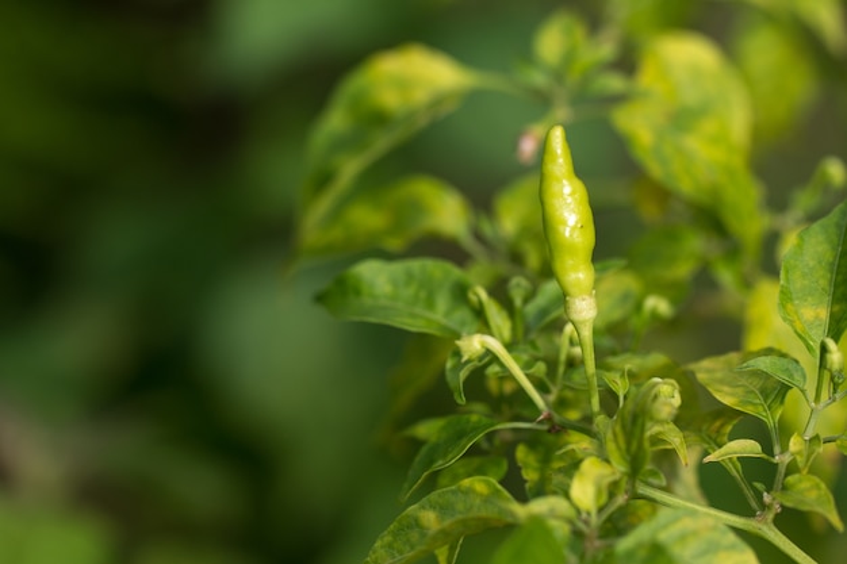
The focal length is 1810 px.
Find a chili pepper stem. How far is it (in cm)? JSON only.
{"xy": [586, 342], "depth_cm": 31.5}
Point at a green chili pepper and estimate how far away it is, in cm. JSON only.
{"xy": [571, 248], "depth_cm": 31.2}
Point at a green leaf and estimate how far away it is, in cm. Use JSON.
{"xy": [694, 130], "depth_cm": 42.6}
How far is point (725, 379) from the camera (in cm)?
32.8
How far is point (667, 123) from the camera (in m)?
0.428
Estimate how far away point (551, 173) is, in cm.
30.4
